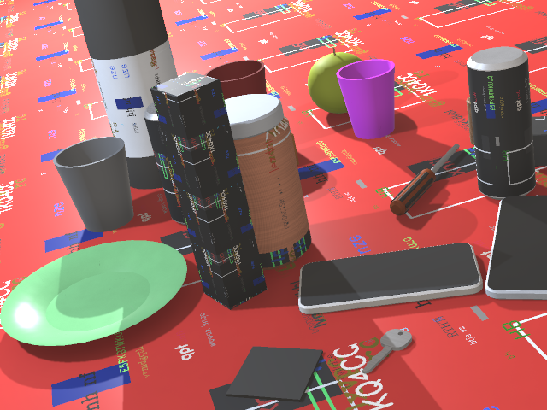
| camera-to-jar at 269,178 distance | 75 centimetres |
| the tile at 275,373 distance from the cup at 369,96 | 42 centimetres |
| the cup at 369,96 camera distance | 98 centimetres |
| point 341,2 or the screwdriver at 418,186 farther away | point 341,2 |
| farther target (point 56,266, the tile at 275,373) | point 56,266 |
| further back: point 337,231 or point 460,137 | point 460,137 |
